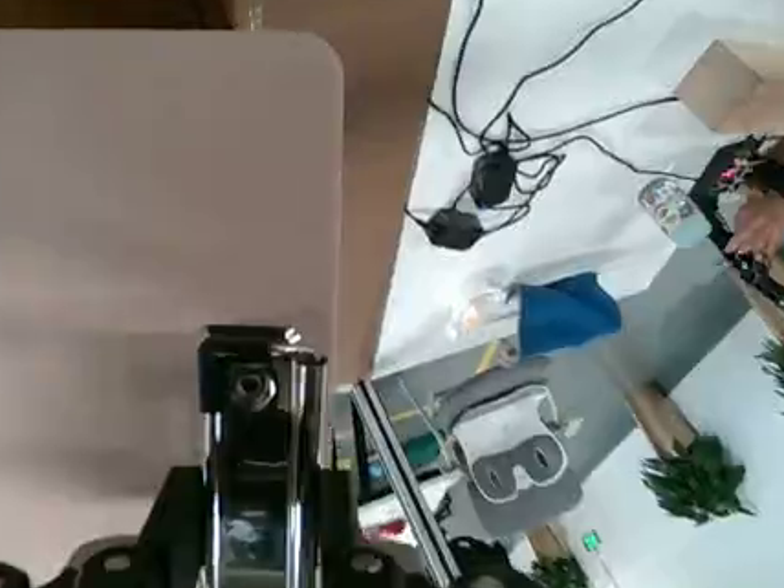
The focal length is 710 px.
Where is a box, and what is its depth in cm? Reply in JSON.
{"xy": [744, 87], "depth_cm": 96.8}
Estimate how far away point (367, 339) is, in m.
1.308
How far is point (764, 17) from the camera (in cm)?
97.8
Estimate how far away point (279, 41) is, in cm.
15.8
